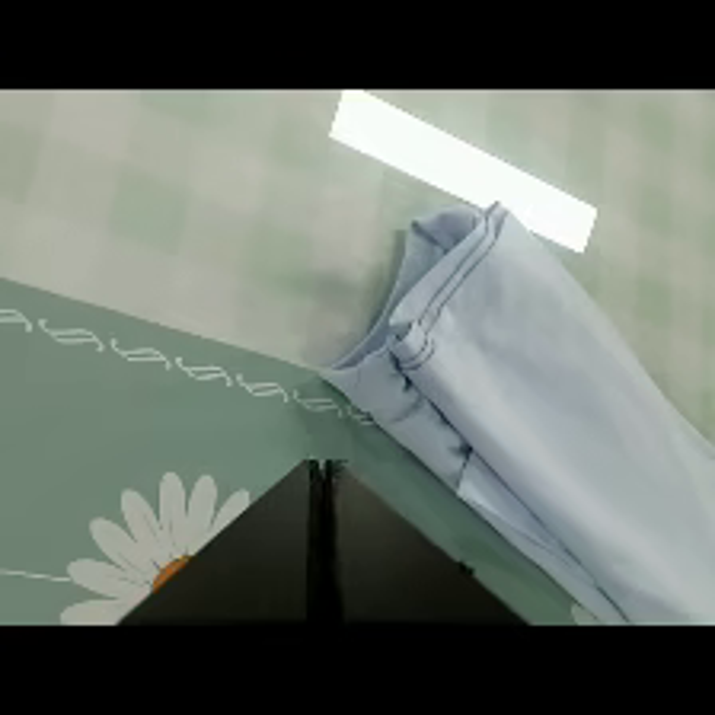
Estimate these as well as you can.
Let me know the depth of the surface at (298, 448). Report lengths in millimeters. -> 421 millimeters.
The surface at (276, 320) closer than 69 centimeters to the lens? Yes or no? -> Yes.
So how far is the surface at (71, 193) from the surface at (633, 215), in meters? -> 0.435 meters.
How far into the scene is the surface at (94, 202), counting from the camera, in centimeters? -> 39.1 centimeters.
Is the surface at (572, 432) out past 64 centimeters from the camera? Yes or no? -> No.
